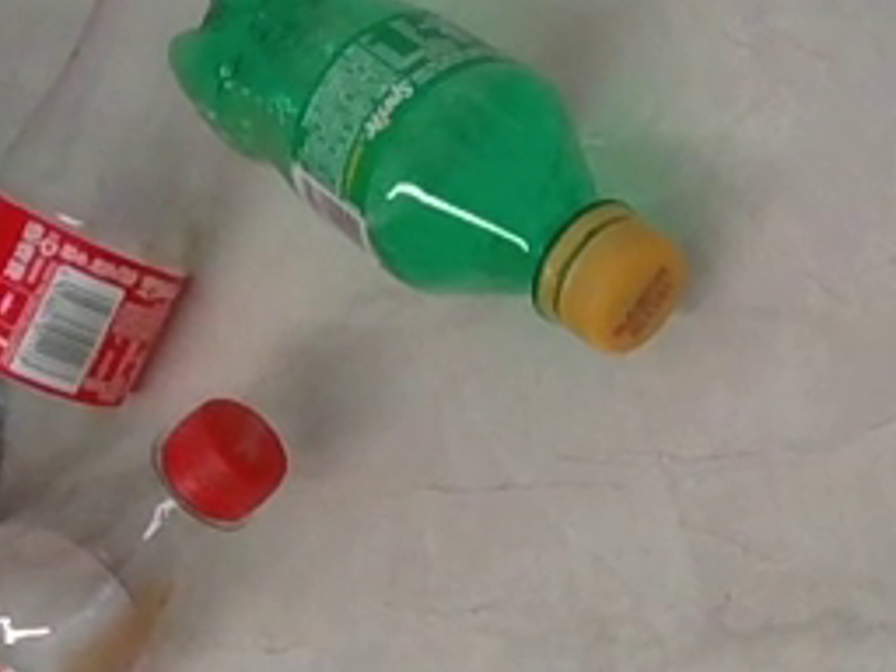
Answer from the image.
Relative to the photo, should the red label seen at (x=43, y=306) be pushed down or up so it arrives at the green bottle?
Up.

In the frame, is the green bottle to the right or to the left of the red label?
Right.

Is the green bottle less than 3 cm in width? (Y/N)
N.

